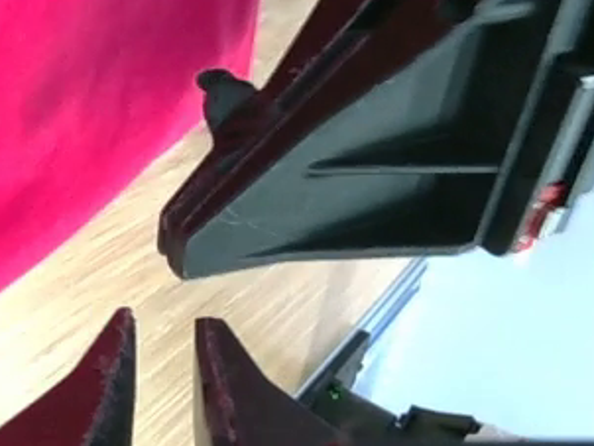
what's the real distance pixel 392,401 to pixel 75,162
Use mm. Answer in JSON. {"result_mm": 843}
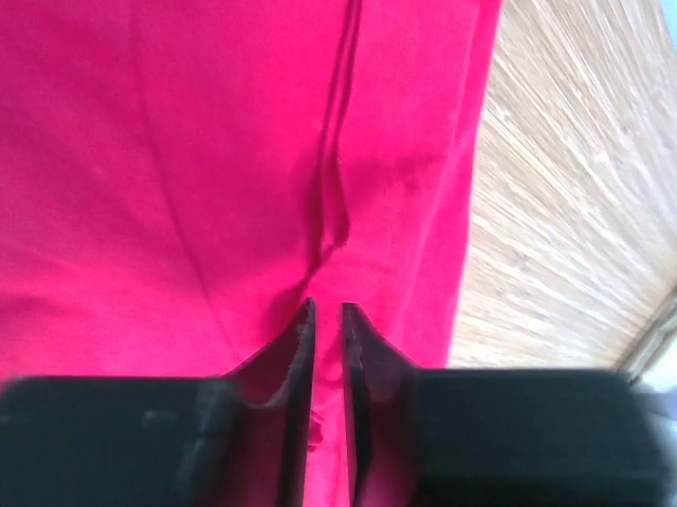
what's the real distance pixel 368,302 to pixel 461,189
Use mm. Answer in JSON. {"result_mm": 73}
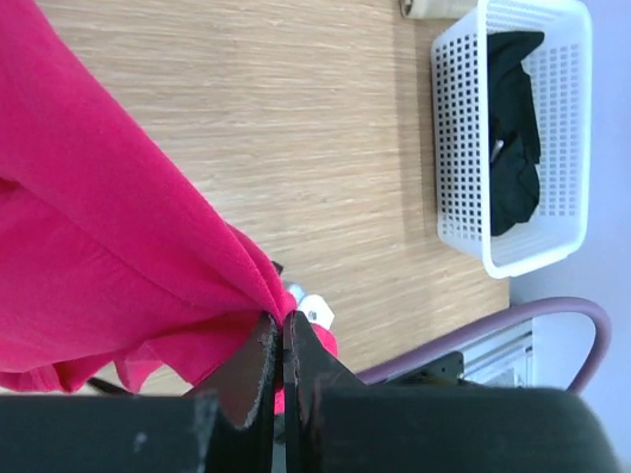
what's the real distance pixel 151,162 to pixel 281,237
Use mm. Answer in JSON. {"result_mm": 359}
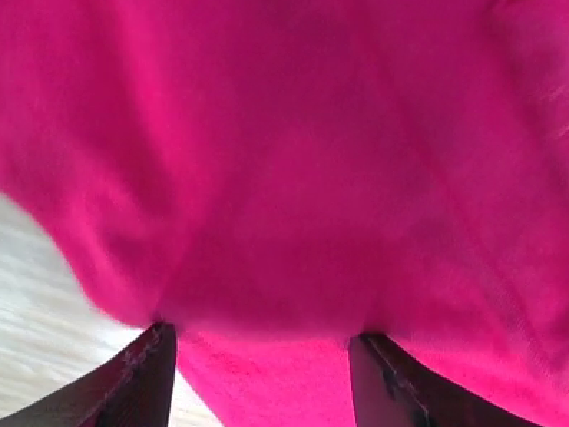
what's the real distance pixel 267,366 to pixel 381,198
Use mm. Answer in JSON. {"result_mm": 62}
